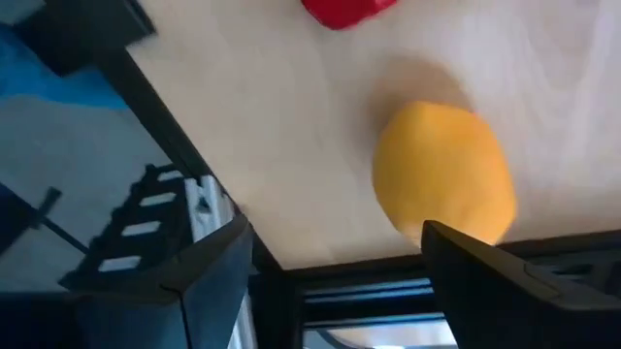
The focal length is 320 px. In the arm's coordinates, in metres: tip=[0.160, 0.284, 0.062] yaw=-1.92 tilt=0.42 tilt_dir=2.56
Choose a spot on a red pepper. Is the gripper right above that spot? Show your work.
Red pepper: pixel (340, 14)
Spot straight below the gripper: (347, 127)
Gap right in the picture ≈ -0.006 m
Gap up in the picture ≈ 0.056 m
Picture right, in the arm's axes = (cos(yaw), sin(yaw)) = (cos(-1.92), sin(-1.92)) = (-0.342, -0.940)
Picture up, in the arm's axes = (-sin(yaw), cos(yaw)) = (0.940, -0.342)
Move = gap right × picture right + gap up × picture up = -0.006 × (-0.342, -0.940) + 0.056 × (0.940, -0.342) = (0.055, -0.014) m
New position = tip + move = (0.160, 0.284) + (0.055, -0.014) = (0.215, 0.270) m
Length of the move = √(0.055² + (-0.014)²) = 0.057 m
Lined up (within 0.02 m)? 0.057 ≥ 0.02, so no
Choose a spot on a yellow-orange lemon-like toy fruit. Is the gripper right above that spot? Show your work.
Yellow-orange lemon-like toy fruit: pixel (442, 183)
Spot straight below the gripper: (347, 127)
Gap right in the picture ≈ 0.037 m
Gap up in the picture ≈ 0.004 m
Picture right, in the arm's axes = (cos(yaw), sin(yaw)) = (cos(-1.92), sin(-1.92)) = (-0.342, -0.940)
Picture up, in the arm's axes = (-sin(yaw), cos(yaw)) = (0.940, -0.342)
Move = gap right × picture right + gap up × picture up = 0.037 × (-0.342, -0.940) + 0.004 × (0.940, -0.342) = (-0.009, -0.036) m
New position = tip + move = (0.160, 0.284) + (-0.009, -0.036) = (0.151, 0.248) m
Length of the move = √((-0.009)² + (-0.036)²) = 0.037 m
Lined up (within 0.02 m)? 0.037 ≥ 0.02, so no
